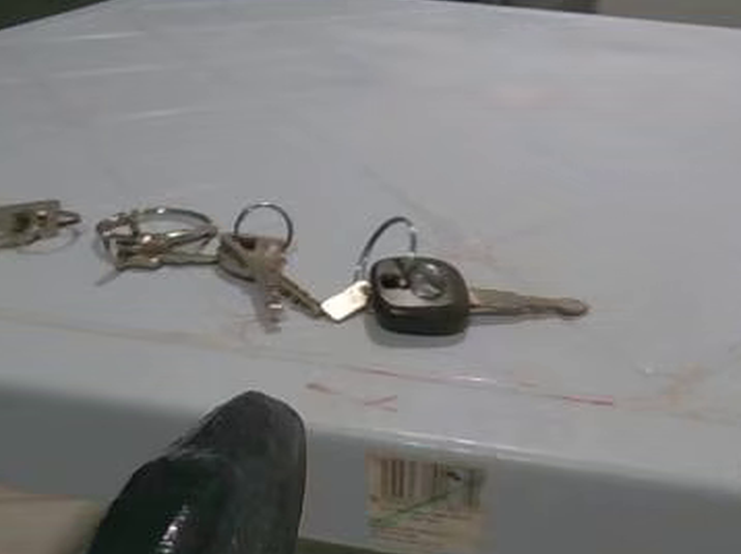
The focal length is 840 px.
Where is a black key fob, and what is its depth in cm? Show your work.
Position in the image: (419, 292)
Edge pixels: (371, 295), (468, 295)
Size in the image = 468 - 371 = 97 px
Physical size ≈ 3.2 cm
Depth = focal length * physical size / size in the image = 840 * 3.2 / 97 = 27.7 cm
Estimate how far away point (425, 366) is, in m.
0.259
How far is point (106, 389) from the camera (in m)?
0.238
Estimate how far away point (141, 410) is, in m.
0.235
